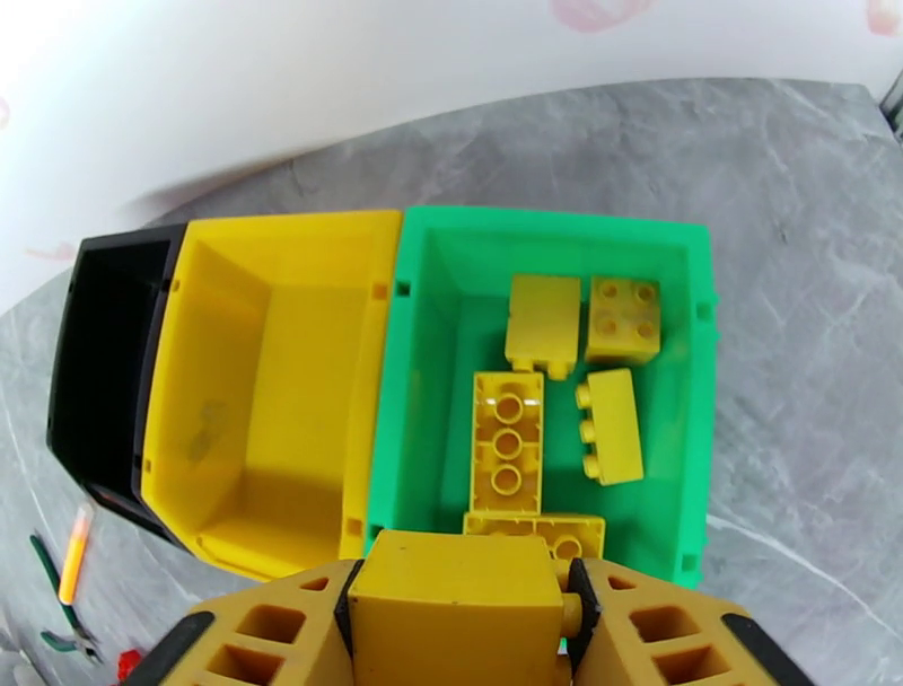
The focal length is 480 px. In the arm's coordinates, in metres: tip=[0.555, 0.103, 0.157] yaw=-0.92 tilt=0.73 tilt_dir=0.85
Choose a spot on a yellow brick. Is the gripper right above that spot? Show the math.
Yellow brick: at (453, 582)
Spot straight below the gripper: (475, 582)
Error right in the picture ≈ -0.001 m
Error up in the picture ≈ 0.004 m
Picture right, in the arm's axes = (cos(yaw), sin(yaw)) = (cos(-0.92), sin(-0.92)) = (0.606, -0.796)
Picture up, in the arm's axes = (-sin(yaw), cos(yaw)) = (0.796, 0.606)
Move = error right × picture right + error up × picture up = -0.001 × (0.606, -0.796) + 0.004 × (0.796, 0.606) = (0.003, 0.003) m
Goal = tip + move = (0.555, 0.103) + (0.003, 0.003) = (0.558, 0.106) m
Length of the move = √(0.003² + 0.003²) = 0.004 m
Lined up (within 0.02 m)? 0.004 < 0.02, so yes
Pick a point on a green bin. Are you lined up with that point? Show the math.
Green bin: at (434, 327)
Spot straight below the gripper: (475, 582)
Error right in the picture ≈ -0.030 m
Error up in the picture ≈ 0.079 m
Picture right, in the arm's axes = (cos(yaw), sin(yaw)) = (cos(-0.92), sin(-0.92)) = (0.606, -0.796)
Picture up, in the arm's axes = (-sin(yaw), cos(yaw)) = (0.796, 0.606)
Move = error right × picture right + error up × picture up = -0.030 × (0.606, -0.796) + 0.079 × (0.796, 0.606) = (0.045, 0.072) m
Goal = tip + move = (0.555, 0.103) + (0.045, 0.072) = (0.600, 0.175) m
Length of the move = √(0.045² + 0.072²) = 0.085 m
Lined up (within 0.02 m)? 0.085 ≥ 0.02, so no
